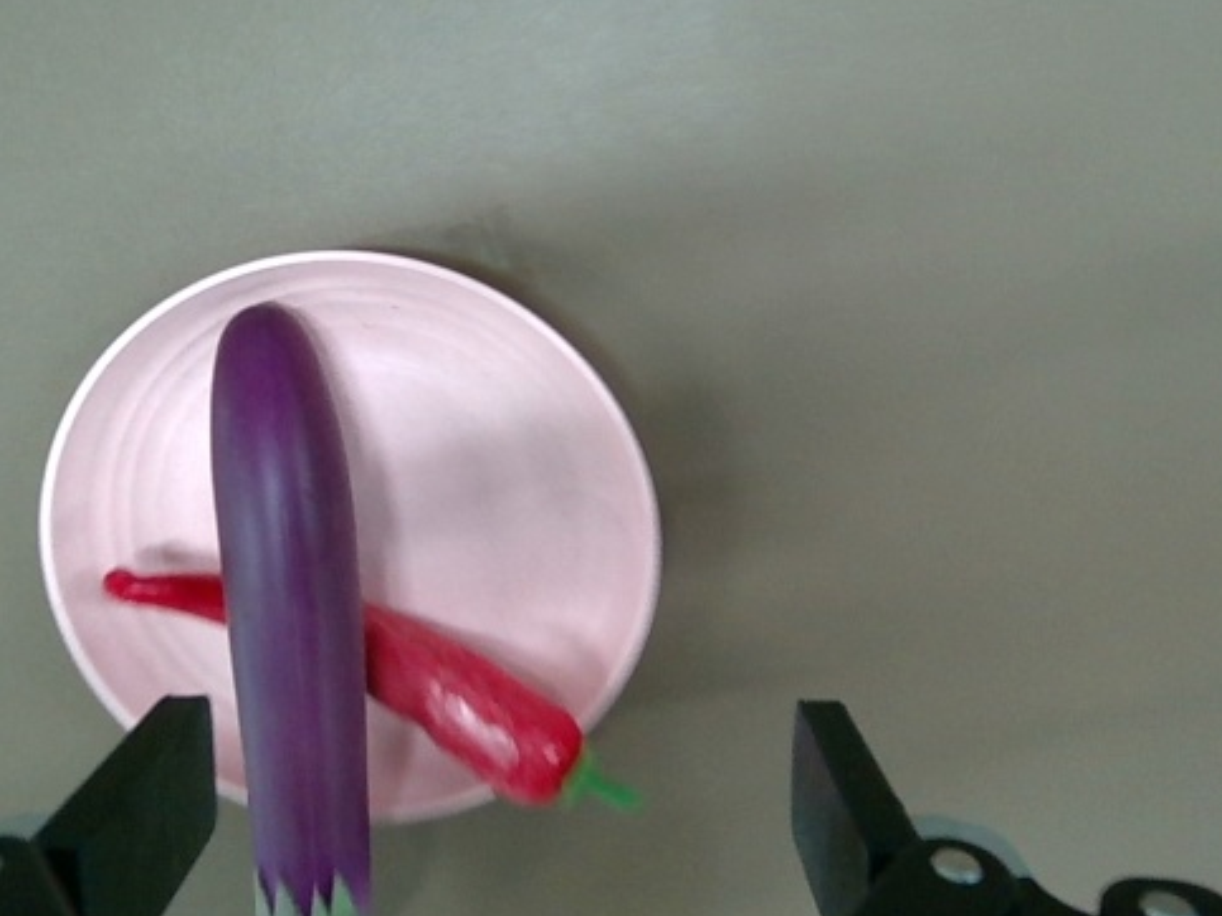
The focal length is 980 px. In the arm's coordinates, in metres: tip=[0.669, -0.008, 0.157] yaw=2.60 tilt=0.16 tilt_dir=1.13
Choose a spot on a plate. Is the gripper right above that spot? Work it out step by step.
Plate: at (512, 466)
Where the gripper would land: (529, 419)
Offset right in the picture ≈ -0.006 m
Offset up in the picture ≈ -0.017 m
Picture right, in the arm's axes = (cos(yaw), sin(yaw)) = (cos(2.60), sin(2.60)) = (-0.857, 0.516)
Picture up, in the arm's axes = (-sin(yaw), cos(yaw)) = (-0.516, -0.857)
Move = offset right * picture right + offset up * picture up = -0.006 * (-0.857, 0.516) + (-0.017) * (-0.516, -0.857) = (0.014, 0.011) m
New position = tip + move = (0.669, -0.008) + (0.014, 0.011) = (0.683, 0.003) m
Distance to move = sqrt(0.014^2 + 0.011^2) = 0.018 m
Lined up (within 0.02 m)? 0.018 < 0.02, so yes
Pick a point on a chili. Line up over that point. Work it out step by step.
Chili: at (474, 704)
Where the gripper would land: (529, 419)
Offset right in the picture ≈ -0.020 m
Offset up in the picture ≈ -0.089 m
Picture right, in the arm's axes = (cos(yaw), sin(yaw)) = (cos(2.60), sin(2.60)) = (-0.857, 0.516)
Picture up, in the arm's axes = (-sin(yaw), cos(yaw)) = (-0.516, -0.857)
Move = offset right * picture right + offset up * picture up = -0.020 * (-0.857, 0.516) + (-0.089) * (-0.516, -0.857) = (0.063, 0.066) m
New position = tip + move = (0.669, -0.008) + (0.063, 0.066) = (0.732, 0.058) m
Distance to move = sqrt(0.063^2 + 0.066^2) = 0.091 m
Lined up before moving (within 0.02 m)? 0.091 >= 0.02, so no
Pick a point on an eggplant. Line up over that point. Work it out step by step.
Eggplant: at (289, 570)
Where the gripper would land: (529, 419)
Offset right in the picture ≈ -0.069 m
Offset up in the picture ≈ -0.029 m
Picture right, in the arm's axes = (cos(yaw), sin(yaw)) = (cos(2.60), sin(2.60)) = (-0.857, 0.516)
Picture up, in the arm's axes = (-sin(yaw), cos(yaw)) = (-0.516, -0.857)
Move = offset right * picture right + offset up * picture up = -0.069 * (-0.857, 0.516) + (-0.029) * (-0.516, -0.857) = (0.074, -0.011) m
New position = tip + move = (0.669, -0.008) + (0.074, -0.011) = (0.743, -0.019) m
Distance to move = sqrt(0.074^2 + (-0.011)^2) = 0.075 m
Lined up before moving (within 0.02 m)? 0.075 >= 0.02, so no
